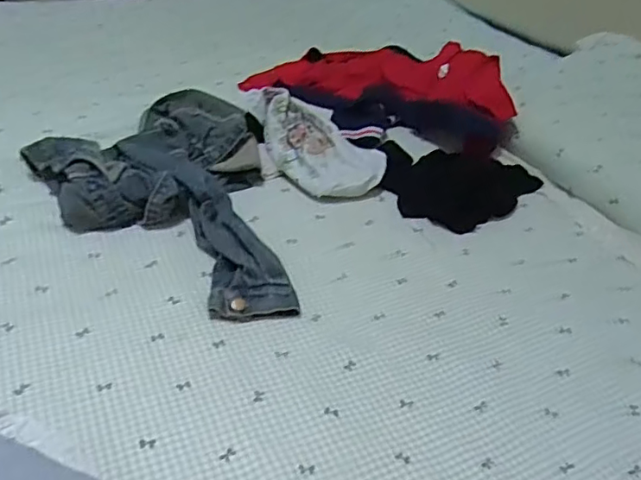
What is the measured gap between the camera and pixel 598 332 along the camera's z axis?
2.267 feet

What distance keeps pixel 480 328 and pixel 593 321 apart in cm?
14.5

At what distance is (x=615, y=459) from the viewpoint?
0.558 m

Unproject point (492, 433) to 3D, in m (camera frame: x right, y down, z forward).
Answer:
(0.169, 0.190, 0.567)

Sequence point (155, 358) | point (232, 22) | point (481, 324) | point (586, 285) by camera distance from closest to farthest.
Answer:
point (155, 358) < point (481, 324) < point (586, 285) < point (232, 22)

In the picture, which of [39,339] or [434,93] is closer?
[39,339]

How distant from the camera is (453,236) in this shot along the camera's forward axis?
0.846 metres

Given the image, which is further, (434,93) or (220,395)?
(434,93)

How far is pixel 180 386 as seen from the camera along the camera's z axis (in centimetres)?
57.7

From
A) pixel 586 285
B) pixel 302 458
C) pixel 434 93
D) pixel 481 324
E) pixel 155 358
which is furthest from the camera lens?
pixel 434 93

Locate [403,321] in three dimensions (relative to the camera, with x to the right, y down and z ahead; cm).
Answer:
(9.9, 9.8, 69.1)

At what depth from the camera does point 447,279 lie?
2.517 feet

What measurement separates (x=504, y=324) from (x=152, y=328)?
0.410 m

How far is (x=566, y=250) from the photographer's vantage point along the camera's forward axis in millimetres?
837

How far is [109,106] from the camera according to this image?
104.6cm

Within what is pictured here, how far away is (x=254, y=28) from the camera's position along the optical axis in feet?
5.019

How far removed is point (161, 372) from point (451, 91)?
715 millimetres

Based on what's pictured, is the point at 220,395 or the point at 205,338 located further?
the point at 205,338

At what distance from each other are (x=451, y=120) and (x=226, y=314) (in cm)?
59.4

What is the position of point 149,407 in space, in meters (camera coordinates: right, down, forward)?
(-0.164, 0.160, 0.551)

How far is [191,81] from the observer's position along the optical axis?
121.1 cm

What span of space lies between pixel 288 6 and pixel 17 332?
1.363 metres

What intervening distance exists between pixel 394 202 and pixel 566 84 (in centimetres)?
49.6
